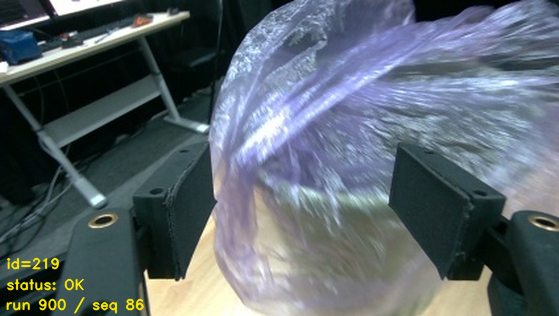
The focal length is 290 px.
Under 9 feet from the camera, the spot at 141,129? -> yep
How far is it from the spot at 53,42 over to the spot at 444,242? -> around 6.0 feet
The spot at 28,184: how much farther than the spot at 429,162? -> around 5.2 feet
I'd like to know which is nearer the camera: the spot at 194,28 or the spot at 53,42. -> the spot at 53,42
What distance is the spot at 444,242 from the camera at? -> around 0.2 feet
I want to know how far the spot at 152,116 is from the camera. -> around 7.3 feet
